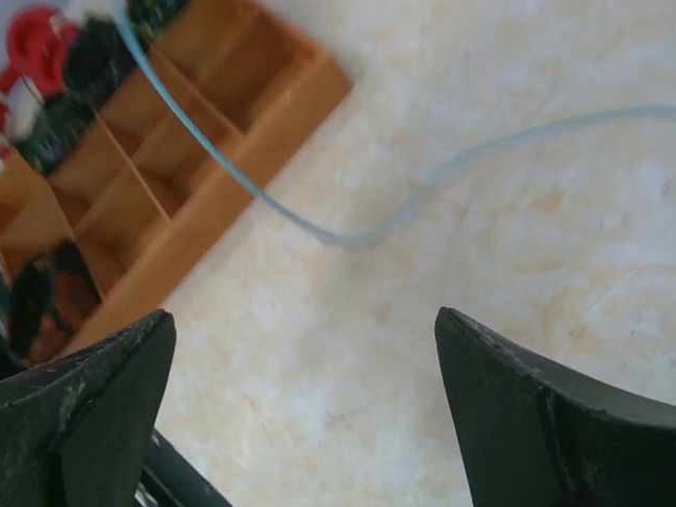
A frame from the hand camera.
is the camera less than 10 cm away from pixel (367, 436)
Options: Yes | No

No

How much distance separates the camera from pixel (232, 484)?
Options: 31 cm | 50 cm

31 cm

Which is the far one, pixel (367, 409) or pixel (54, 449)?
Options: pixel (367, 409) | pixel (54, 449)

pixel (367, 409)

